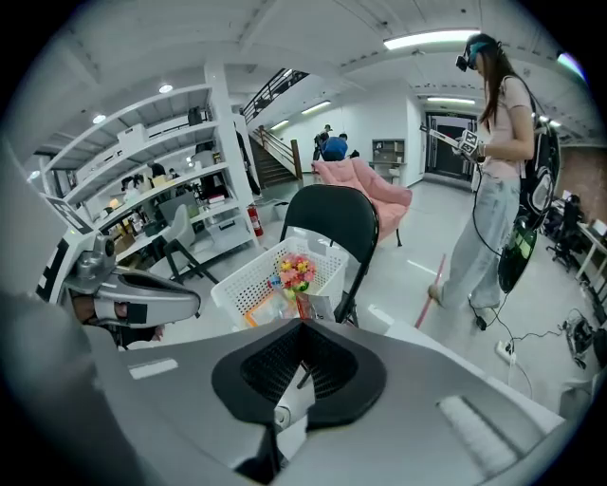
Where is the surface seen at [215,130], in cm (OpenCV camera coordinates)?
(-92.2, -122.8, 111.3)

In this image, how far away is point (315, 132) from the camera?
4102 millimetres

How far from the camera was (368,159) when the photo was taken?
3358mm

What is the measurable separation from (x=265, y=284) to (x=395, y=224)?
108.0 centimetres

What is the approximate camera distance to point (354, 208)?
0.41 m

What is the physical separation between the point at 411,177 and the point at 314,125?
3.48 m

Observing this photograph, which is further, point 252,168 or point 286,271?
point 252,168

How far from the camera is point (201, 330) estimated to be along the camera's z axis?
0.88m

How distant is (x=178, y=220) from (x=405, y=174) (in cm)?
423.8

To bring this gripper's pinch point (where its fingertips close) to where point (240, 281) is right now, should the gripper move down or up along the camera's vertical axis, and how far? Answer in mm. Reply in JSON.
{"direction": "down", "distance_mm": 54}

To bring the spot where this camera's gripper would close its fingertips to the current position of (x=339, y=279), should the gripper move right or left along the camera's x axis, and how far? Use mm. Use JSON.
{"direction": "right", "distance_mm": 105}

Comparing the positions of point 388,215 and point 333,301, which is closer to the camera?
point 333,301

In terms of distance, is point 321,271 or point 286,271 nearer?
point 286,271

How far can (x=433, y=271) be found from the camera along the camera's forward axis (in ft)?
3.29

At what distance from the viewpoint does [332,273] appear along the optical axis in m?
0.49

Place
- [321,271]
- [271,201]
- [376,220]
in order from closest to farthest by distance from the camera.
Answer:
[376,220], [321,271], [271,201]

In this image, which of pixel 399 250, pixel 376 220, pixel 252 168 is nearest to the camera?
pixel 376 220

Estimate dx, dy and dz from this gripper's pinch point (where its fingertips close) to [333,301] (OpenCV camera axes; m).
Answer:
(0.099, 0.114, 0.321)

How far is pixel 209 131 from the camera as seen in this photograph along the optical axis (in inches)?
42.80

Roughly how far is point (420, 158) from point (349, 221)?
5.23 m

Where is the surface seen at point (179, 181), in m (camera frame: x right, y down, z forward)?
(-1.111, -0.591, 0.980)

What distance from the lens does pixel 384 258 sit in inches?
49.37

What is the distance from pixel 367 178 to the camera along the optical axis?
127.3 centimetres

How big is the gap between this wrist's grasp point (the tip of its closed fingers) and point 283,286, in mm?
387

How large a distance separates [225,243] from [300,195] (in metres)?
1.24

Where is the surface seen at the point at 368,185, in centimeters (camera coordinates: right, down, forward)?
(63.9, -61.4, 128.3)

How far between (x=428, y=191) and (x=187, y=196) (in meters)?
4.83
